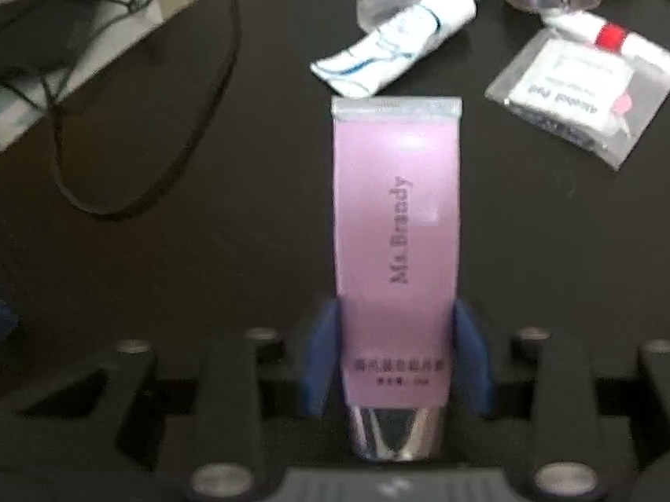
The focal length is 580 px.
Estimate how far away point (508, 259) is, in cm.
22.0
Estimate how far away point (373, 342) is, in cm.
12.6
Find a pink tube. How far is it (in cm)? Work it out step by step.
Pixel: (394, 144)
Edges: (336, 279), (456, 279)
Size in pixels = 456 - 336 = 120 px
Physical size ~ 2.6 cm
Distance from the camera = focal length * physical size / size in pixels = 580 * 2.6 / 120 = 12.6 cm
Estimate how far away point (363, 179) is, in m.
0.118
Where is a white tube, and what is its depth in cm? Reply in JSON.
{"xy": [416, 31], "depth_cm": 28.4}
